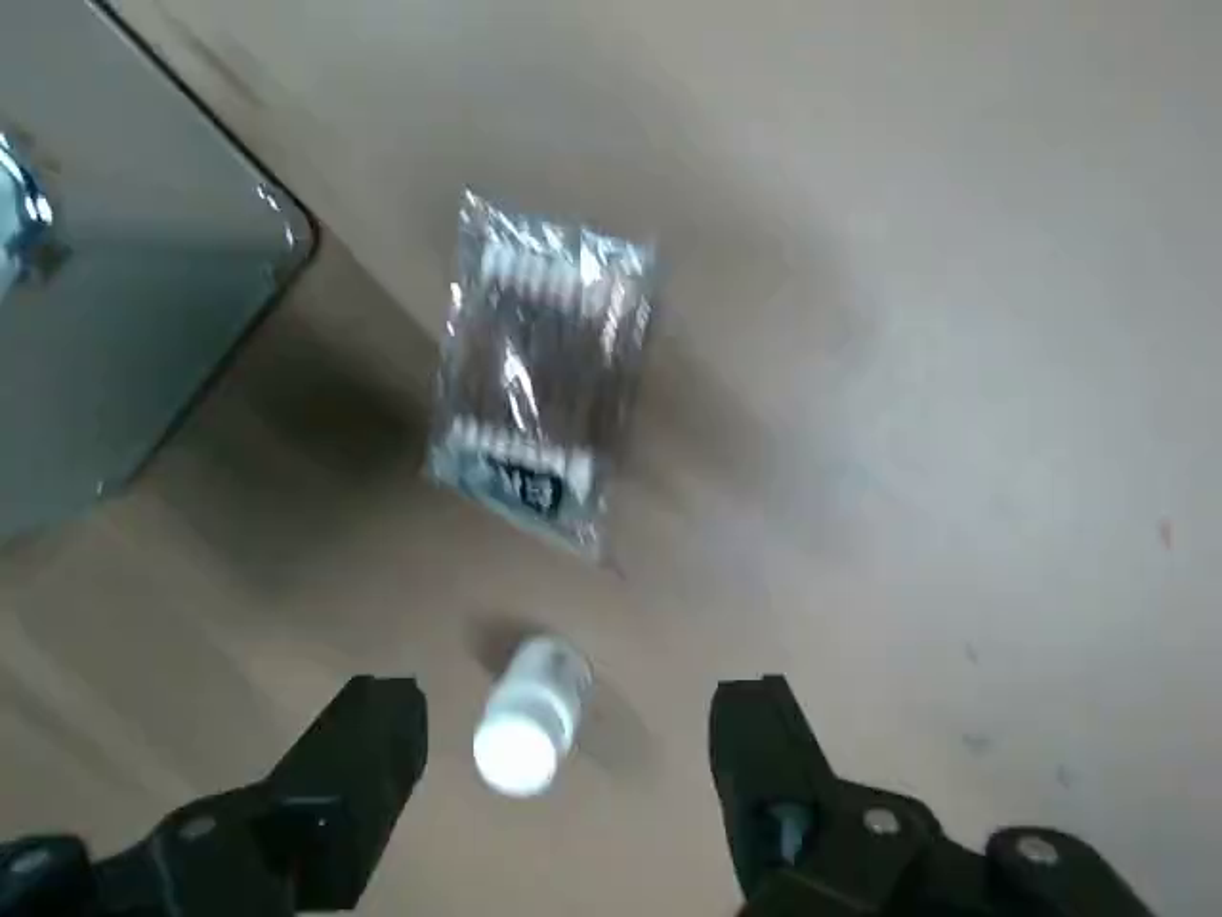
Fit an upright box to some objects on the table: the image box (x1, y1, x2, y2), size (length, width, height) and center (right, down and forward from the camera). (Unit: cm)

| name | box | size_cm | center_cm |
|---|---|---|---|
| small white bottle | [474, 636, 592, 799] | [3.1, 2.9, 6.1] | [-2.6, 9.3, 27.4] |

